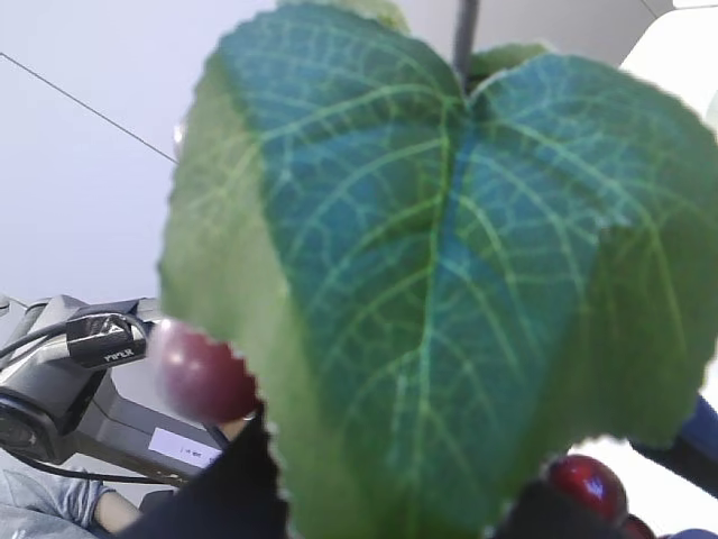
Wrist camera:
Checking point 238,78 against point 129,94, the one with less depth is point 238,78.
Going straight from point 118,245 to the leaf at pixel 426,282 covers 122.6 cm.
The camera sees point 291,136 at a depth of 6.2 cm.
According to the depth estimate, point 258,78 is 6.5 cm from the camera.
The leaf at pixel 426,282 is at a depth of 5.9 cm.
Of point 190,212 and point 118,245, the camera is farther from point 118,245.
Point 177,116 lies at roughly 108.0 cm from the camera.
